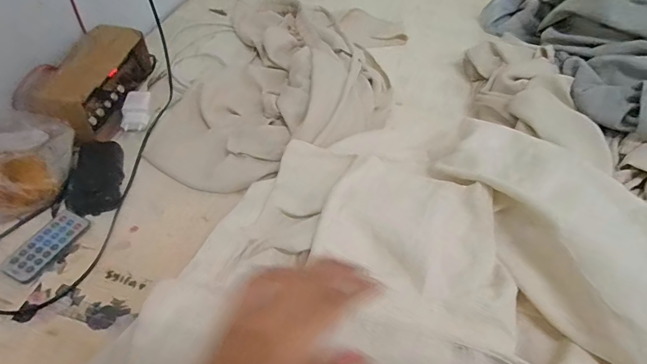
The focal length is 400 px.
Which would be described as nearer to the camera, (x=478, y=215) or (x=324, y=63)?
(x=478, y=215)

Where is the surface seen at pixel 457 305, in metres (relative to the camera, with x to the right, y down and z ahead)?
(0.122, 0.112, 0.366)

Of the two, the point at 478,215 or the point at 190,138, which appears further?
the point at 190,138

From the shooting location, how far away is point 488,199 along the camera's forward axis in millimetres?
443

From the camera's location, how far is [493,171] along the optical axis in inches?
18.54

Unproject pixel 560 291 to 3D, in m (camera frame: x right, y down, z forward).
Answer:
(0.222, 0.102, 0.379)

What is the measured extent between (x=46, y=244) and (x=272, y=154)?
264mm

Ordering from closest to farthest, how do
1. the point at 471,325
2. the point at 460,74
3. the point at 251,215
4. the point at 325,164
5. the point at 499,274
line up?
the point at 471,325, the point at 499,274, the point at 251,215, the point at 325,164, the point at 460,74

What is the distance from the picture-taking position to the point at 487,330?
351 millimetres

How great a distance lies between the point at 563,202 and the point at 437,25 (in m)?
0.49

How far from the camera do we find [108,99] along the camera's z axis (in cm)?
54.4

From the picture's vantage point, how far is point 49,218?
451 mm

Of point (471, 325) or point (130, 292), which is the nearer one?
point (471, 325)

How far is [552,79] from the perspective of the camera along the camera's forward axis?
1.869 ft

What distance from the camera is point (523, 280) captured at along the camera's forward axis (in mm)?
413

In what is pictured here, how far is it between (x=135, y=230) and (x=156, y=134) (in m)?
0.15

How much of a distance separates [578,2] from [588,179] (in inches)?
14.53

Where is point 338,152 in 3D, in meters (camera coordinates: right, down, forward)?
(0.019, -0.037, 0.505)

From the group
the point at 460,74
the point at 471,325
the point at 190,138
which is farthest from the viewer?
the point at 460,74

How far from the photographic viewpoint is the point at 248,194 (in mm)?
455

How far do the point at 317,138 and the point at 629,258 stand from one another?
1.128 ft

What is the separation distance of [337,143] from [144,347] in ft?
1.02

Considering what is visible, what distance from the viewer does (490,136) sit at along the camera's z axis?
50.0 centimetres
